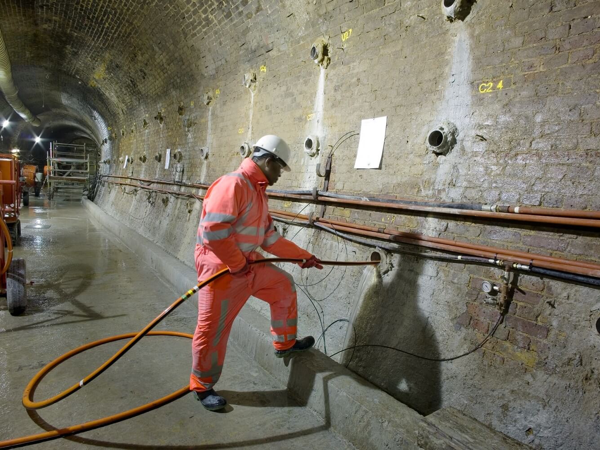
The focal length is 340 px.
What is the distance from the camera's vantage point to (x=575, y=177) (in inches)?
94.7

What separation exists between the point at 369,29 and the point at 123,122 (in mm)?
12841

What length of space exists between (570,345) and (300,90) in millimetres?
4233

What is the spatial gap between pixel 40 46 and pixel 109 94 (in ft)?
7.65

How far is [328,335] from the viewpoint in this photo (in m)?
3.99

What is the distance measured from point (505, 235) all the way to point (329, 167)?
2.22 metres

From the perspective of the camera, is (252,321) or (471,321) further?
(252,321)

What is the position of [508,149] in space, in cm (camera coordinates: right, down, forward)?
(170, -62, 275)

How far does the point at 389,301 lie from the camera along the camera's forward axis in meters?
3.44

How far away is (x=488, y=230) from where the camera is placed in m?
2.83

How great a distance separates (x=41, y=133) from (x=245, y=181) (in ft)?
110

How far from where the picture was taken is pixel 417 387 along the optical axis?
2.99 m

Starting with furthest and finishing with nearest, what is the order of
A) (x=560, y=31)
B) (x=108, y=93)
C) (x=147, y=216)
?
(x=108, y=93) → (x=147, y=216) → (x=560, y=31)

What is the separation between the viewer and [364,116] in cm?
393

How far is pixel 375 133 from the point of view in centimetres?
378

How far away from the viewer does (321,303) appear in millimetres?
4198

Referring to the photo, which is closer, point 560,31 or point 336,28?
point 560,31

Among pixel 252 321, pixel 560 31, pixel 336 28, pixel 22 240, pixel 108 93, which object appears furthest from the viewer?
pixel 108 93

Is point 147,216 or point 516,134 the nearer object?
point 516,134

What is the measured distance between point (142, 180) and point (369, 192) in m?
9.06

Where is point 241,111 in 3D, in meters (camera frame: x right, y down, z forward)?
(-1.08, -2.08, 6.34)

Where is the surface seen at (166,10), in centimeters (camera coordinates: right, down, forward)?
(-264, -427, 689)

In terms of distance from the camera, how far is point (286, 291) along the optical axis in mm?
2904
